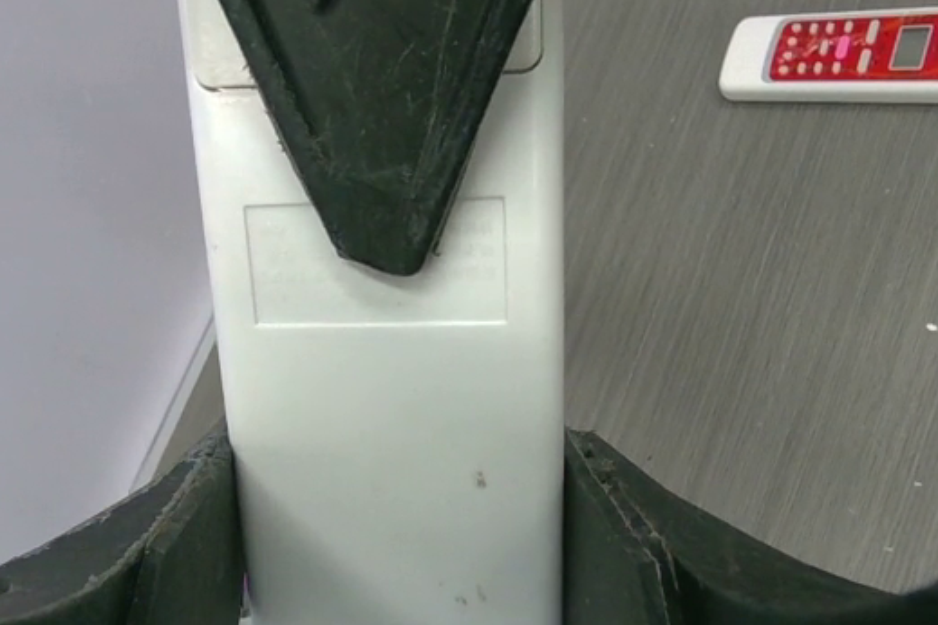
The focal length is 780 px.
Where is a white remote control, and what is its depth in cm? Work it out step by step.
Position in the image: (391, 374)
Endpoints: (216, 307), (563, 300)
Apparent span = √((563 − 216)² + (307 − 300)²) = 347 px
Physical span ≈ 5.1 cm
Distance from the camera = focal length × physical span / apparent span = 780 × 5.1 / 347 = 11.5 cm
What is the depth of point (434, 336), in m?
0.113
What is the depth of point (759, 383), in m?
0.431
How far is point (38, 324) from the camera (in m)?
0.611
